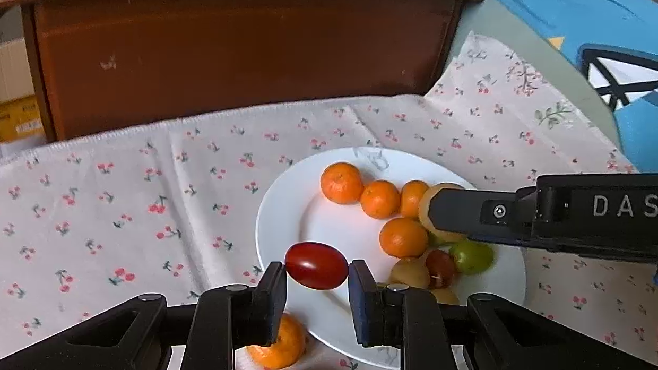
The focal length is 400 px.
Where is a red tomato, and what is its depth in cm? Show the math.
Location: (316, 265)
Edges: (312, 288), (320, 243)
Size in the image = sqrt((320 - 312)**2 + (288 - 243)**2) = 46 px
Actual size ~ 1.8 cm
Distance from the camera = focal length * actual size / size in the image = 400 * 1.8 / 46 = 15.7 cm
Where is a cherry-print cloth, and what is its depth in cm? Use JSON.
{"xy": [71, 212], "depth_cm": 25.4}
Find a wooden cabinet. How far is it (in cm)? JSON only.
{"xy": [241, 32], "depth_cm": 32.7}
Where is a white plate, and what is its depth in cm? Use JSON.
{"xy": [288, 228], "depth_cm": 27.1}
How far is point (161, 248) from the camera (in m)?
0.250
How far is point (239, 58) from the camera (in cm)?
34.5
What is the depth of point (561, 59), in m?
0.329
